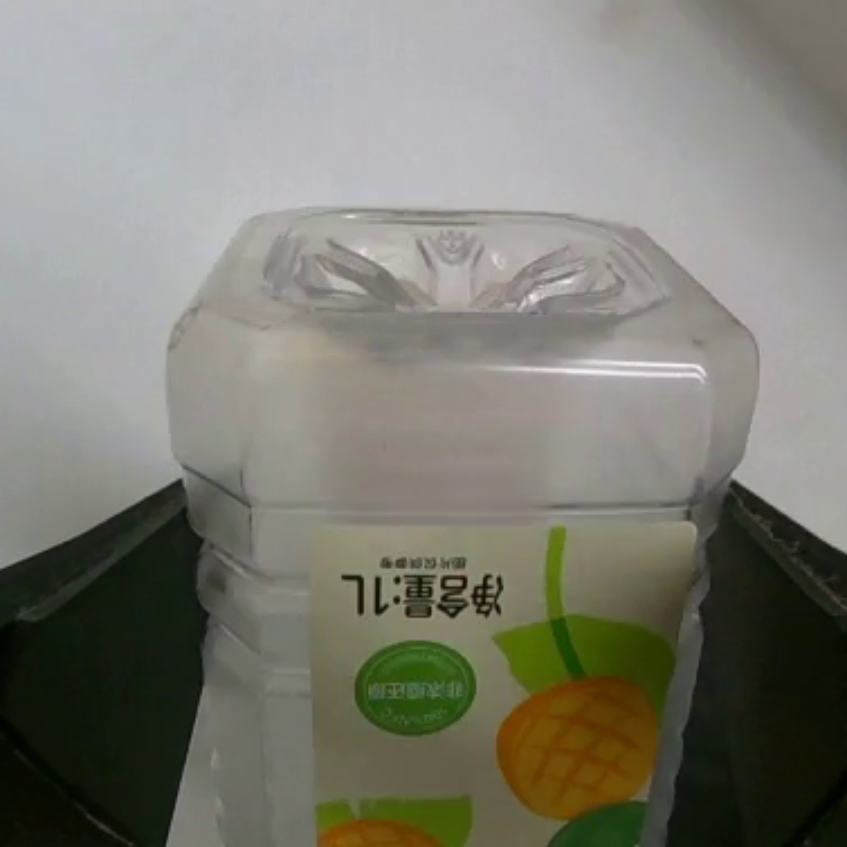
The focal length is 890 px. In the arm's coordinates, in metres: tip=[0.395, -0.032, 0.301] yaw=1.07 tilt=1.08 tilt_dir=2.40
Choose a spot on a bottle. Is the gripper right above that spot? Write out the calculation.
Bottle: pixel (445, 592)
Going straight down, the gripper lands at: (463, 496)
Error right in the picture ≈ -0.013 m
Error up in the picture ≈ -0.014 m
Picture right, in the arm's axes = (cos(yaw), sin(yaw)) = (cos(1.07), sin(1.07)) = (0.480, 0.877)
Picture up, in the arm's axes = (-sin(yaw), cos(yaw)) = (-0.877, 0.480)
Move = error right · picture right + error up · picture up = -0.013 · (0.480, 0.877) + (-0.014) · (-0.877, 0.480) = (0.006, -0.018) m
Target = tip + move = (0.395, -0.032) + (0.006, -0.018) = (0.401, -0.050) m
Length of the move = √(0.006² + (-0.018)²) = 0.019 m
Lined up (within 0.02 m)? 0.019 < 0.02, so yes
